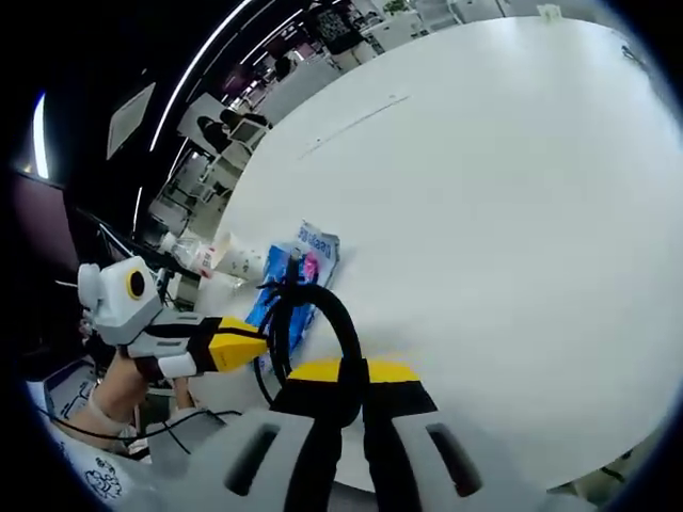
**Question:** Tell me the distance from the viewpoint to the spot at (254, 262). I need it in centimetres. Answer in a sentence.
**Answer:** Relative to the camera, the spot at (254, 262) sits at a depth of 34cm.

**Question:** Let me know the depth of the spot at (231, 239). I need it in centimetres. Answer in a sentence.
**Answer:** From the lens, the spot at (231, 239) is about 31cm away.

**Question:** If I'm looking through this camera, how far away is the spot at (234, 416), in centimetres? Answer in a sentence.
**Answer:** In this image, the depth of the spot at (234, 416) is roughly 26cm.

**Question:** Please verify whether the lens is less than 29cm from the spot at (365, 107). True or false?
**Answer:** false

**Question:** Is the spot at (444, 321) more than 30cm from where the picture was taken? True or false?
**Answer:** false

